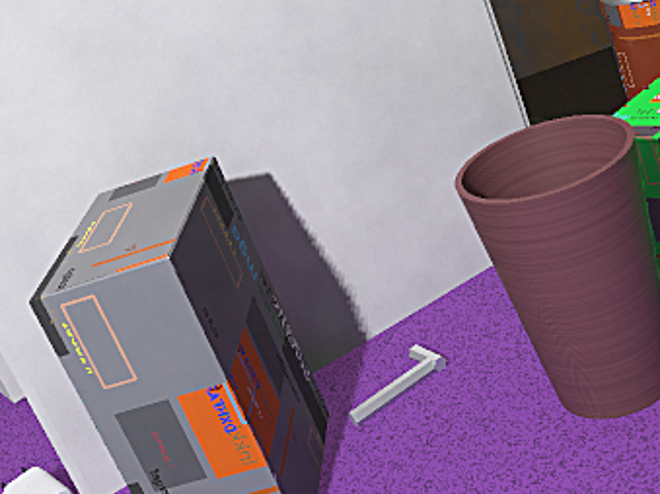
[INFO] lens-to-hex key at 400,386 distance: 565 mm
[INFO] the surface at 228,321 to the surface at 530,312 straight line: 124 mm
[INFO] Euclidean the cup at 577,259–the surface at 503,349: 129 mm
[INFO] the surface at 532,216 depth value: 443 mm
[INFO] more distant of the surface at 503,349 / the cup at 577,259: the surface at 503,349
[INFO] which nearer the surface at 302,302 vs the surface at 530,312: the surface at 530,312
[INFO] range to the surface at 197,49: 551 mm
